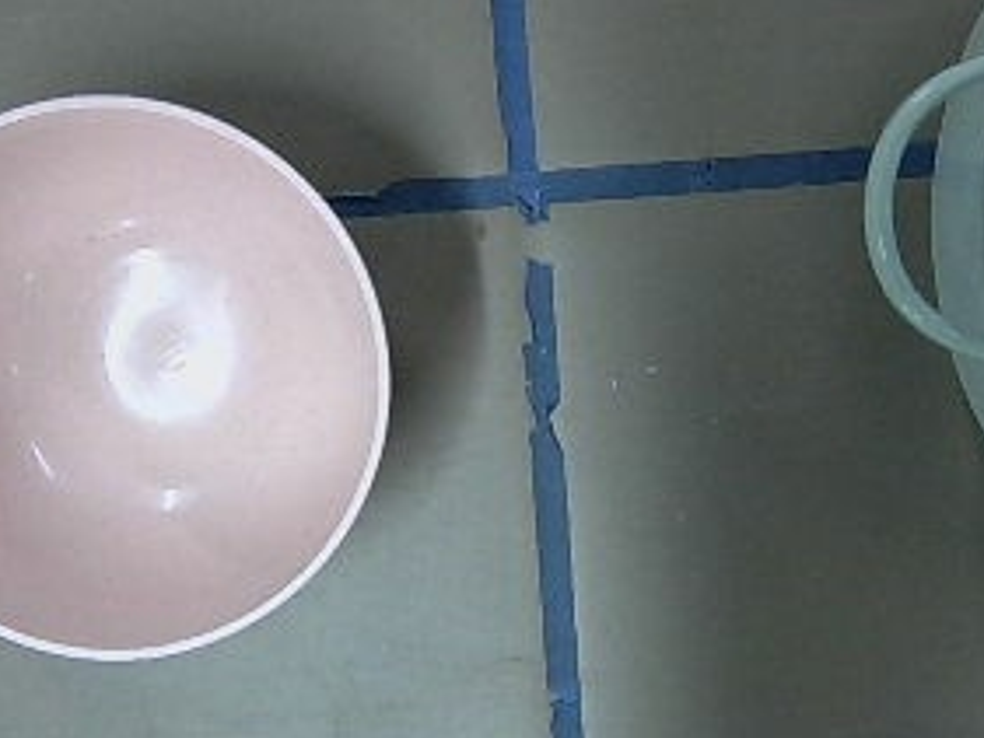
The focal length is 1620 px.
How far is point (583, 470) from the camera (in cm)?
49.1
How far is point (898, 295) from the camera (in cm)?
36.4
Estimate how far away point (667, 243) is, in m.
0.484
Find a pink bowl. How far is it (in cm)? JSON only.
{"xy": [110, 389], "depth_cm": 48.6}
